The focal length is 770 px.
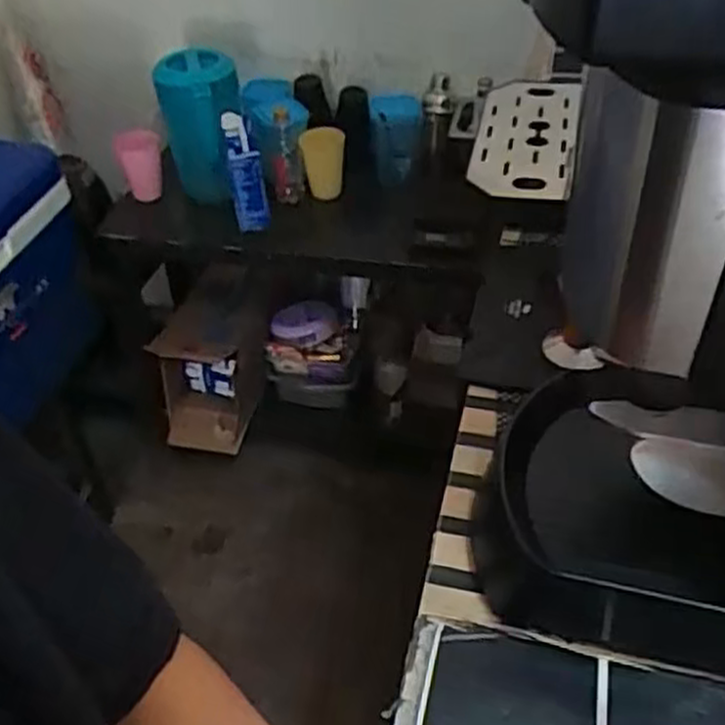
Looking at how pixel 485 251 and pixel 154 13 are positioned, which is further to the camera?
pixel 154 13

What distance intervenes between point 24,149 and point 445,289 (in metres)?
0.736

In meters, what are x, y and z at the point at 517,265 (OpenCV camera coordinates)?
(0.251, -0.157, 1.250)

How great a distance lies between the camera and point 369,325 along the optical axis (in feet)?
5.316

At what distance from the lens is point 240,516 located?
5.488ft

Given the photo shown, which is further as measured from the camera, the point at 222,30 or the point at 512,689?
the point at 222,30

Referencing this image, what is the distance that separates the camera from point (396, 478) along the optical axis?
1640 millimetres

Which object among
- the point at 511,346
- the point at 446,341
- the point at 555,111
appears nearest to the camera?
the point at 511,346

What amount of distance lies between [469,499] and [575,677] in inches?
5.59

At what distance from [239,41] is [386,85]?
0.306 meters

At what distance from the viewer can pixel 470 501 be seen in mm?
555

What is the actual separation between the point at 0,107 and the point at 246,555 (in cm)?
101.8

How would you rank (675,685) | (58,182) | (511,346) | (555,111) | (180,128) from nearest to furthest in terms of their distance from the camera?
1. (675,685)
2. (511,346)
3. (555,111)
4. (58,182)
5. (180,128)

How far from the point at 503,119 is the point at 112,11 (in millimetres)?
947

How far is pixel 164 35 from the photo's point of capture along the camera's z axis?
4.741 feet

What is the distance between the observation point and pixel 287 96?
1.367 metres

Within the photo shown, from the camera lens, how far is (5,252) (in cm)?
109.8

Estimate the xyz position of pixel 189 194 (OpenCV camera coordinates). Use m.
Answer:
(-0.308, -0.298, 1.372)

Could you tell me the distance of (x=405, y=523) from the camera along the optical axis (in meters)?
1.635

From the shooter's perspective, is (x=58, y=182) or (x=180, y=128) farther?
(x=180, y=128)

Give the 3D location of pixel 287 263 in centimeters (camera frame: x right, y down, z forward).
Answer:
(-13.4, -17.8, 138.6)

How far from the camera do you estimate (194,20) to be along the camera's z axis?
1.389 metres

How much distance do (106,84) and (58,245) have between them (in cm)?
36.8
